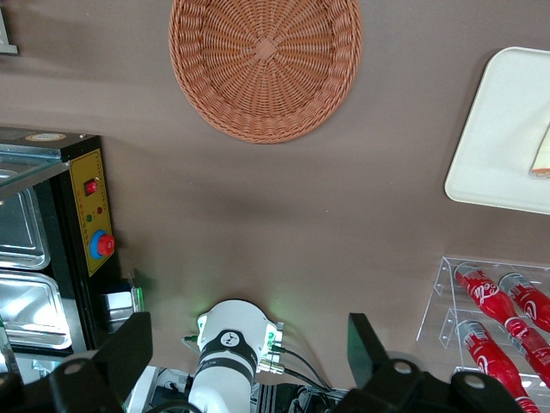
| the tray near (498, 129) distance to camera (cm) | 58.1 |
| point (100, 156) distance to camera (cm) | 63.3 |
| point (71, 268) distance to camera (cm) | 60.4 |
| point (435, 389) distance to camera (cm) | 10.1 |
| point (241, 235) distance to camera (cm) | 69.9 |
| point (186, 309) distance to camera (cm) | 79.1 |
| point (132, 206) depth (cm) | 68.8 |
